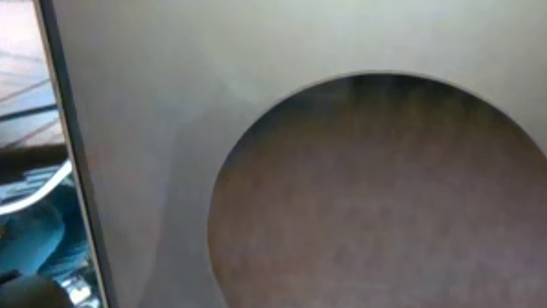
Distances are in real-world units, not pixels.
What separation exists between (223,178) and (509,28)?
0.128 ft

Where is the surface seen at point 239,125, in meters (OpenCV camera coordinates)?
(-0.004, -0.003, 0.076)

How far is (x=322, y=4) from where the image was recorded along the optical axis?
0.069 metres

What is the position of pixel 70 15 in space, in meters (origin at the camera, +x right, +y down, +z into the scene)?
(-0.023, -0.016, 0.077)

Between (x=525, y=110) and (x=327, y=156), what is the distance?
0.024m

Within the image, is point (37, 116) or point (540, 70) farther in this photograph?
point (37, 116)

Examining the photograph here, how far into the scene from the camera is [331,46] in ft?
0.231

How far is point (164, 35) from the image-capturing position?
0.075m

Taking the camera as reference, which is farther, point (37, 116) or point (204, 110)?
point (37, 116)

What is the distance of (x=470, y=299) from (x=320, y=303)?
2.0cm

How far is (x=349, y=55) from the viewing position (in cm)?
7.0

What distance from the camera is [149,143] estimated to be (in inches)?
3.12

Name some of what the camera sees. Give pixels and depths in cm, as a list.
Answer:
- phone [391, 164]: 7.2 cm

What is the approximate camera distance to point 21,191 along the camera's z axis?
55.8 centimetres

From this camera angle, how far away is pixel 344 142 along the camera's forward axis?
0.073m

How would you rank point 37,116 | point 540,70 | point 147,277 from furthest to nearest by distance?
point 37,116 → point 147,277 → point 540,70

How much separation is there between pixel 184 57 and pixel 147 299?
0.034 m

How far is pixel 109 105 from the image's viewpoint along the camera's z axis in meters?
0.079
